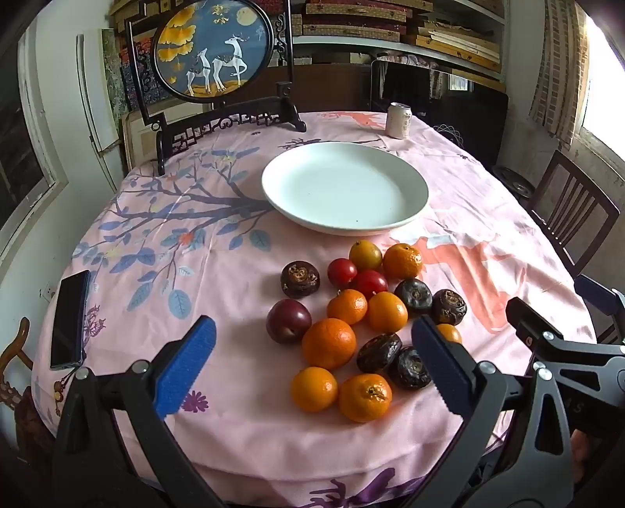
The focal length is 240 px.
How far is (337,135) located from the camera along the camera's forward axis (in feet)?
1.81

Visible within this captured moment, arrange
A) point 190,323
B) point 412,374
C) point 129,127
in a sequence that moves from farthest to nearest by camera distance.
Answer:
point 129,127 > point 190,323 > point 412,374

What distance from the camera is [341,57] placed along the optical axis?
1.02m

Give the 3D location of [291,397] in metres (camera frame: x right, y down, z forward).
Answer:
(-0.016, 0.114, 0.159)

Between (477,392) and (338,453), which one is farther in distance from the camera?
(338,453)

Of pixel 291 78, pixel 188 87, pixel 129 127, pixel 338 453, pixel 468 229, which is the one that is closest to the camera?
pixel 338 453

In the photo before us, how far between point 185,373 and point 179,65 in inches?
23.86

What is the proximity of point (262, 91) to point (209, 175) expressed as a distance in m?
0.94

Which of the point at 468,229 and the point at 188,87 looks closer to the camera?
the point at 468,229

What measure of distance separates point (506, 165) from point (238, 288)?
1783 mm

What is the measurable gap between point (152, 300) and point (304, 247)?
7.84 inches

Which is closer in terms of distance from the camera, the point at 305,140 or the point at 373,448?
the point at 373,448

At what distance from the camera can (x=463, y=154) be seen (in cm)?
48.2

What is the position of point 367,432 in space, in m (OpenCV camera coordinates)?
(0.043, 0.144, 0.144)

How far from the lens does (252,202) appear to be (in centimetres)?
35.5

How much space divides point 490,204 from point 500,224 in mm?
51

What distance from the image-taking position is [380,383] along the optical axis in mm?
151

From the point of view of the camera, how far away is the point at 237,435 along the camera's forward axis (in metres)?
0.14

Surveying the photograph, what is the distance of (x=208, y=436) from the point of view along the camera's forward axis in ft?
0.45

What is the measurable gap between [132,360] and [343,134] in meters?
0.61

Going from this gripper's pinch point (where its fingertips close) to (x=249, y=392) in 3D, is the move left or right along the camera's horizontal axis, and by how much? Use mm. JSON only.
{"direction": "left", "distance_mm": 54}

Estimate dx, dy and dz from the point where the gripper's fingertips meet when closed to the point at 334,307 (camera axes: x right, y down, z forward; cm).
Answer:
(1.9, 1.7, 7.5)

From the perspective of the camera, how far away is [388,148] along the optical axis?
1.623 ft

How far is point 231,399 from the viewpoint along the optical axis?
167 mm

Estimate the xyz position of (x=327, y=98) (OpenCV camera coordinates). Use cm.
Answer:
(7.9, -79.6, 110.2)

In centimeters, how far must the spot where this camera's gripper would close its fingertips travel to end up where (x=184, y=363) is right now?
7.4

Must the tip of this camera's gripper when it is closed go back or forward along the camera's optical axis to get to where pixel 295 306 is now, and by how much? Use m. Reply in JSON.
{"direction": "forward", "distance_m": 0.069}
